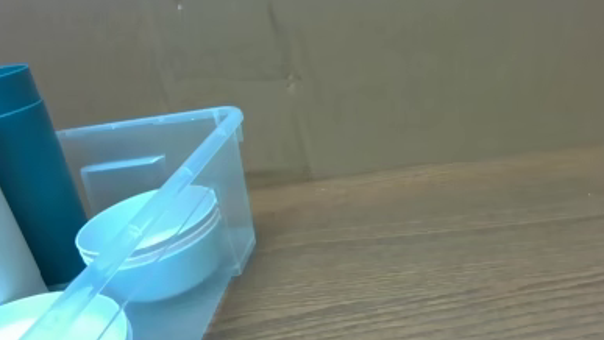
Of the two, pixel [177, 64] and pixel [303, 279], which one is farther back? pixel [177, 64]
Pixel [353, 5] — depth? ~21.8 inches
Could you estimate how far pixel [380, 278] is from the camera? ~16.7 inches
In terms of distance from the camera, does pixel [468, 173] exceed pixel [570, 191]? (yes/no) yes
